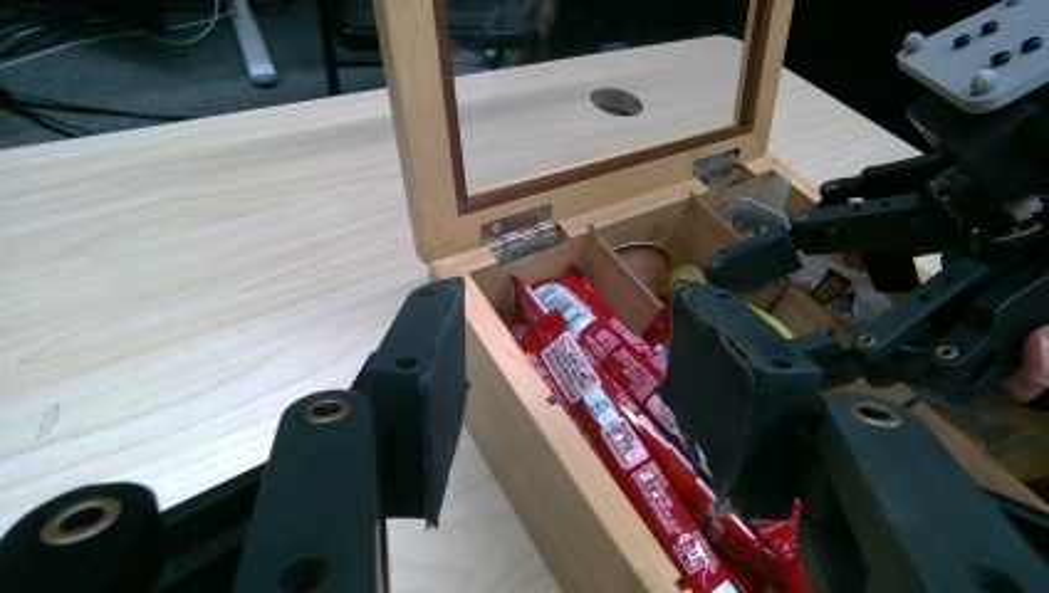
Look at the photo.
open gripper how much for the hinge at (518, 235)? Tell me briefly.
18 millimetres

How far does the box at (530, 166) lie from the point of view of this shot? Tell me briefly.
About 246 millimetres.

